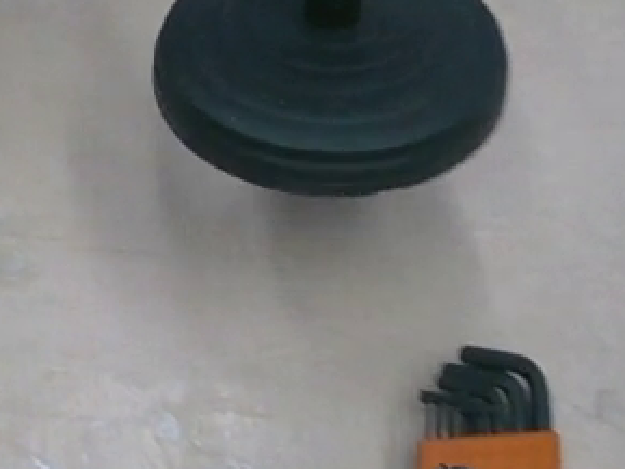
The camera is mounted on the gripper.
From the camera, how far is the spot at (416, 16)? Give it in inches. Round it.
approximately 12 in
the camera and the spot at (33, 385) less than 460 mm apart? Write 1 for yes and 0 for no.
1
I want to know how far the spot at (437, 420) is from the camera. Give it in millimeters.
approximately 314 mm
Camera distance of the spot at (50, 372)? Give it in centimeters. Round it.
approximately 33 cm
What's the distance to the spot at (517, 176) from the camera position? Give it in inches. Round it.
approximately 15 in
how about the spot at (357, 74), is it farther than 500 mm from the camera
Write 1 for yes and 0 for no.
0
